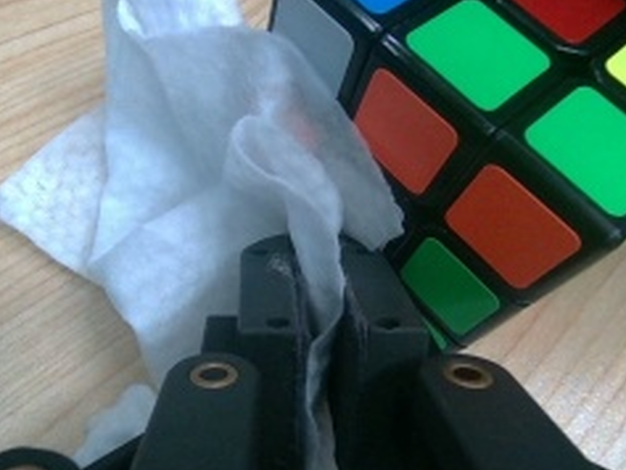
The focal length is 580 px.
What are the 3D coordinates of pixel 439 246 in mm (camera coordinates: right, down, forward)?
(17, 2, 79)

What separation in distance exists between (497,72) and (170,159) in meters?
0.052

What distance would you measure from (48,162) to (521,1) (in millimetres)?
91

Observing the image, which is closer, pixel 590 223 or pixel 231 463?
pixel 231 463

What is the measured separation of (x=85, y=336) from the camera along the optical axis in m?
0.103

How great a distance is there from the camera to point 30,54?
13.1cm

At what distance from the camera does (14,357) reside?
0.323 ft

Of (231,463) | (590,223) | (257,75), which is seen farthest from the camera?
(257,75)

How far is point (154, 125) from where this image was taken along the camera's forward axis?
100 millimetres

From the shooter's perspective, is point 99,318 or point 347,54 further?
point 99,318

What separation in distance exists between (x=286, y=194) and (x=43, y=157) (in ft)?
0.216

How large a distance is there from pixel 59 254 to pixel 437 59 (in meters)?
0.078

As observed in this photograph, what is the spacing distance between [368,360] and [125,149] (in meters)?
0.064

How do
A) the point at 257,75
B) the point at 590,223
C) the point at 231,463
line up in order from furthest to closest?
the point at 257,75
the point at 590,223
the point at 231,463

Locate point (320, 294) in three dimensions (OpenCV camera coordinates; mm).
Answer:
(1, 8, 76)

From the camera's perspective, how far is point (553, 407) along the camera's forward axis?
0.381 ft

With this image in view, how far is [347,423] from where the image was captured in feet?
0.213

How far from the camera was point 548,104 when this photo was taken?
73mm

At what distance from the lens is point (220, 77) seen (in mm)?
93

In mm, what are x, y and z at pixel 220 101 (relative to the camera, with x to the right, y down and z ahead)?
(-15, -22, 94)

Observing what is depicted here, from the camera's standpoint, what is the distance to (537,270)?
7.4 centimetres

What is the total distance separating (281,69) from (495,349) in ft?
0.234

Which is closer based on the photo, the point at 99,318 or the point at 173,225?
the point at 173,225
